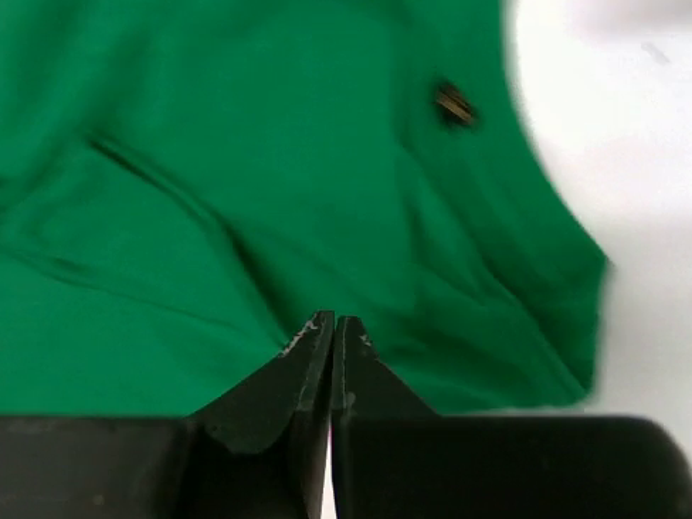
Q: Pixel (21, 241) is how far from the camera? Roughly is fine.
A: 0.25m
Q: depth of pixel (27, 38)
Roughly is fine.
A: 0.22m
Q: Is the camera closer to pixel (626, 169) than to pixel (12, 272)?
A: yes
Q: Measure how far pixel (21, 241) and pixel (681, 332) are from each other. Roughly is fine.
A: 0.28m
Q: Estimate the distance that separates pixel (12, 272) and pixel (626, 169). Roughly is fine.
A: 0.26m
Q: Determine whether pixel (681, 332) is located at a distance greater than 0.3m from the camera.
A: no
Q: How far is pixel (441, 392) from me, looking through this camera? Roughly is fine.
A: 0.22m
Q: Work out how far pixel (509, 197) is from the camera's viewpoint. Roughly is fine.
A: 0.20m
